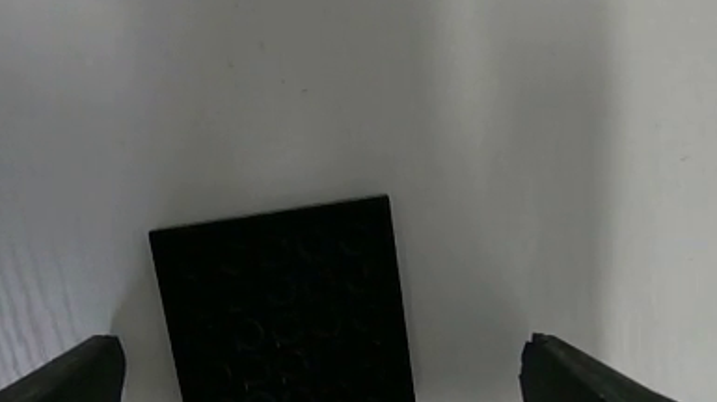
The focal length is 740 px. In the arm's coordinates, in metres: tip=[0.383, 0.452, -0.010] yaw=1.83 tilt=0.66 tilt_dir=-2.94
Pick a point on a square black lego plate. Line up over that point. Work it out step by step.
Square black lego plate: at (280, 302)
Where the gripper would land: (319, 346)
Gap right in the image ≈ -0.008 m
Gap up in the image ≈ 0.010 m
Image right, in the arm's axes = (cos(yaw), sin(yaw)) = (cos(1.83), sin(1.83)) = (-0.256, 0.967)
Image up, in the arm's axes = (-sin(yaw), cos(yaw)) = (-0.967, -0.256)
Move = gap right × image right + gap up × image up = -0.008 × (-0.256, 0.967) + 0.010 × (-0.967, -0.256) = (-0.008, -0.010) m
New position = tip + move = (0.383, 0.452) + (-0.008, -0.010) = (0.375, 0.442) m
Distance to move = √((-0.008)² + (-0.010)²) = 0.013 m
Lined up already (within 0.02 m)? 0.013 < 0.02, so yes
